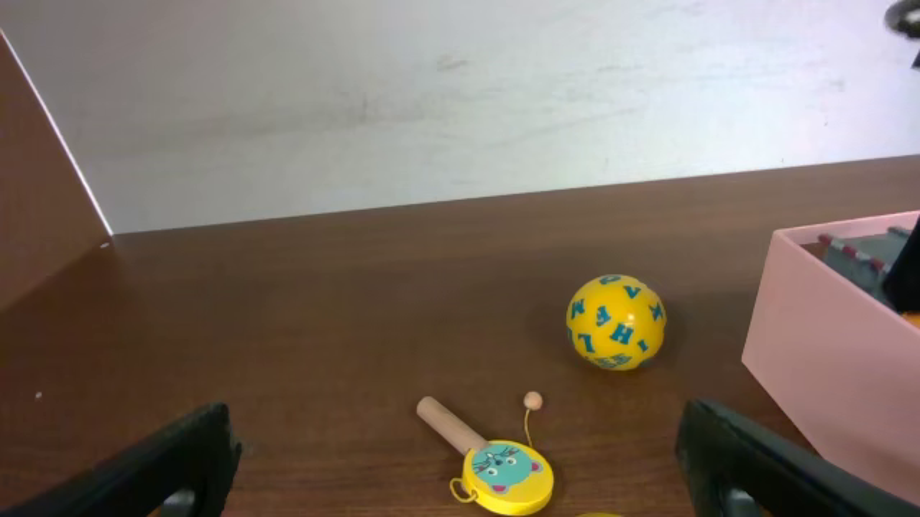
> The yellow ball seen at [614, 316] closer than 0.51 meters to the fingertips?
yes
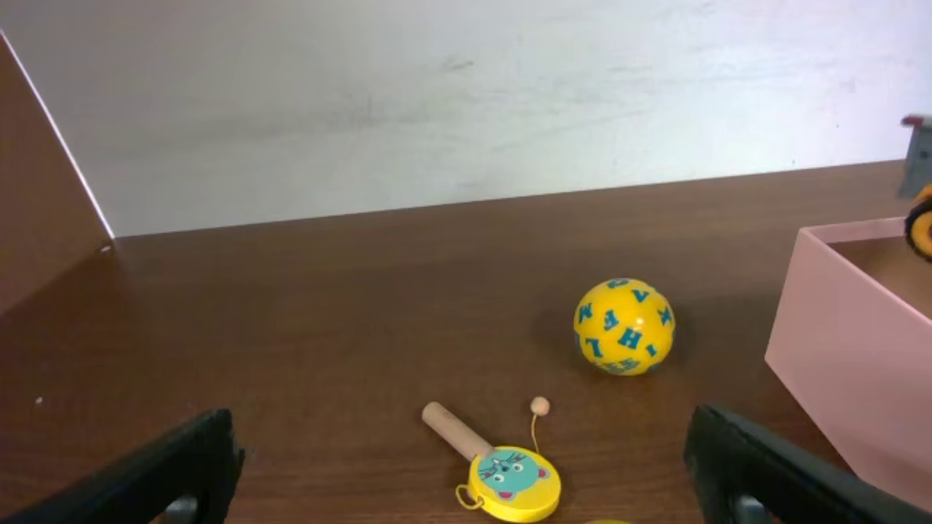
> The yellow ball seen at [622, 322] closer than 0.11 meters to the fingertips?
no
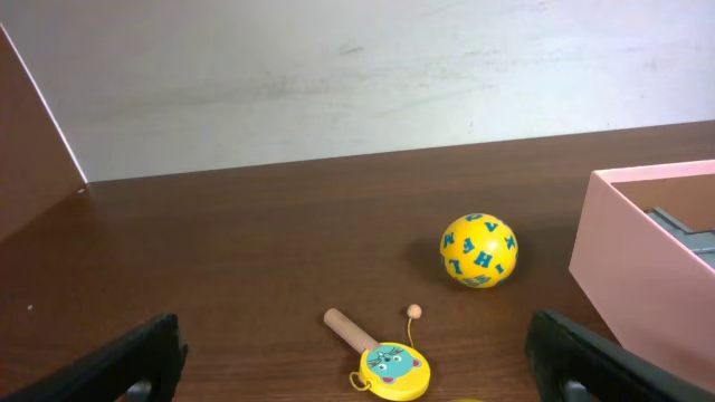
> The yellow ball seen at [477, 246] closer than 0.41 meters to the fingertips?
yes
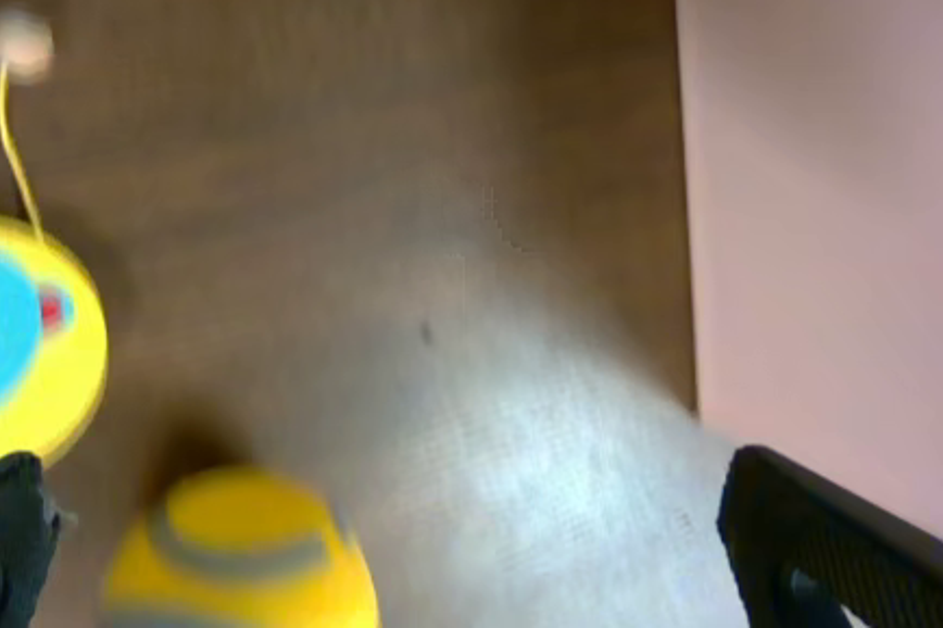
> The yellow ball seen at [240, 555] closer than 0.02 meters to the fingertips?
no
